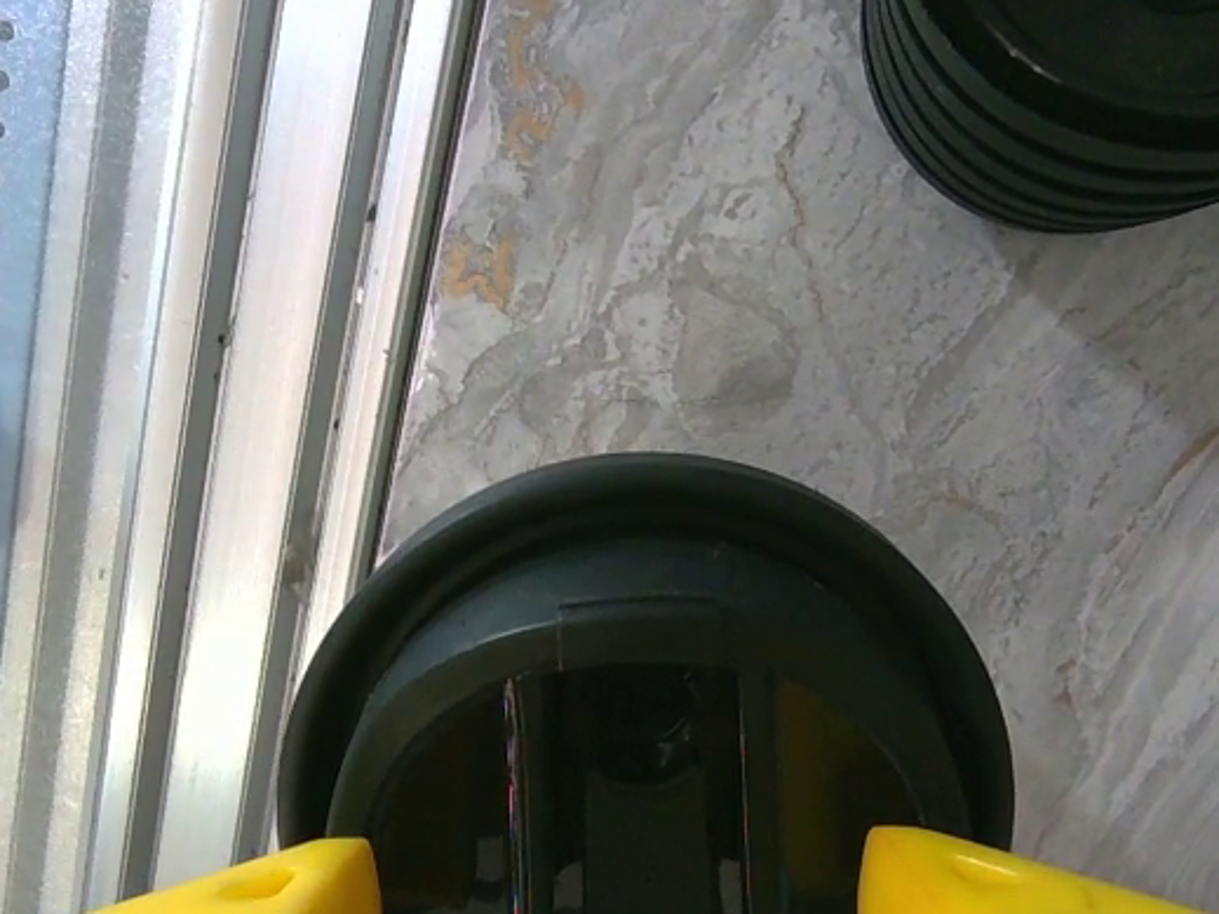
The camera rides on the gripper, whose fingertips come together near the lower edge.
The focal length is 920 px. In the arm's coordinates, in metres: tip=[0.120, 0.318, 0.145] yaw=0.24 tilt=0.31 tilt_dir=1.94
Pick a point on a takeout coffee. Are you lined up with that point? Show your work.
Takeout coffee: pixel (644, 673)
Spot straight below the gripper: (622, 857)
Gap right in the picture ≈ 0.003 m
Gap up in the picture ≈ 0.020 m
Picture right, in the arm's axes = (cos(yaw), sin(yaw)) = (cos(0.24), sin(0.24)) = (0.971, 0.238)
Picture up, in the arm's axes = (-sin(yaw), cos(yaw)) = (-0.238, 0.971)
Move = gap right × picture right + gap up × picture up = 0.003 × (0.971, 0.238) + 0.020 × (-0.238, 0.971) = (-0.002, 0.020) m
Goal = tip + move = (0.120, 0.318) + (-0.002, 0.020) = (0.118, 0.338) m
Length of the move = √((-0.002)² + 0.020²) = 0.02010 m
Lined up (within 0.02 m)? 0.02010 ≥ 0.02, so no
